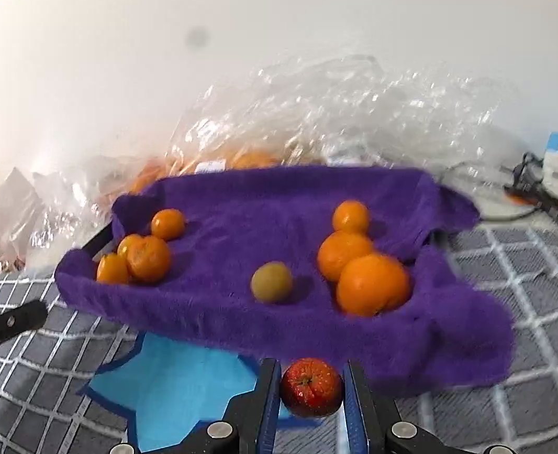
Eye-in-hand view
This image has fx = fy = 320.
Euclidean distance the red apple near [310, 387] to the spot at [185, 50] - 0.521 m
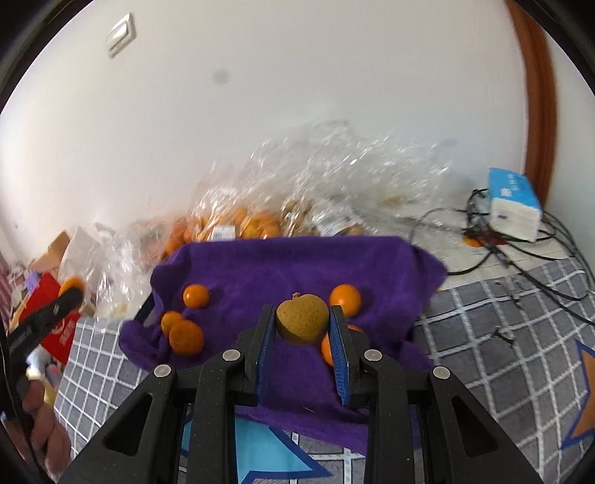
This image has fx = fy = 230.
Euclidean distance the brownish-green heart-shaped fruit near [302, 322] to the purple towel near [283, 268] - 0.194 m
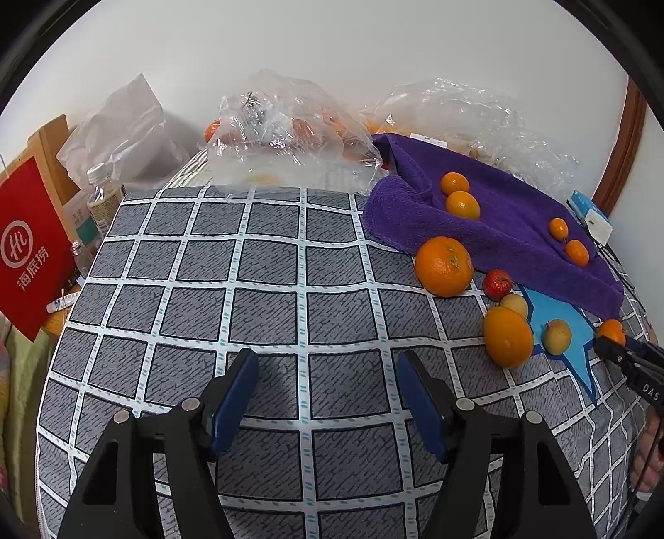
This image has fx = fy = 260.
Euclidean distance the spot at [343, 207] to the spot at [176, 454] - 0.198 m
